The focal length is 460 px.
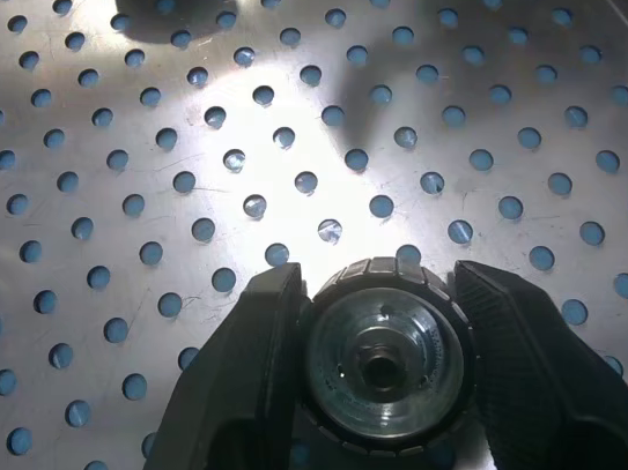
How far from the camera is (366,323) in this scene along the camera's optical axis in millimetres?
94

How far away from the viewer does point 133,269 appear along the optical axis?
0.388ft

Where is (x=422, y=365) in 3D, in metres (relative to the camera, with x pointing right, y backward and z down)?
(0.022, -0.092, 0.027)

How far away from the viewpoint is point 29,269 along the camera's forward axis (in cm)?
12.2

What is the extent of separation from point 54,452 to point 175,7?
0.127m

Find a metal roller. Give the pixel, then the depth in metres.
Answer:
(389, 358), 0.091 metres

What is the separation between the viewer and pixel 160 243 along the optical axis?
0.392 feet

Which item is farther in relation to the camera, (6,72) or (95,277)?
(6,72)

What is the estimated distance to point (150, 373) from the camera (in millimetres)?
110

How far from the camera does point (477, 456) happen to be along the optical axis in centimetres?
9.1

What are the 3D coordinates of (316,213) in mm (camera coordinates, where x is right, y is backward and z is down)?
(1, -117, -6)

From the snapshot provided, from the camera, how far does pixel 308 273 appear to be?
112mm

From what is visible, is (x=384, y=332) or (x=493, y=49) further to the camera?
(x=493, y=49)

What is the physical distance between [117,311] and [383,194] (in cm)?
7.3

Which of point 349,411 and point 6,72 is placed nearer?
point 349,411

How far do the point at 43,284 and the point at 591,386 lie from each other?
0.124 m

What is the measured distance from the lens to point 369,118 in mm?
122
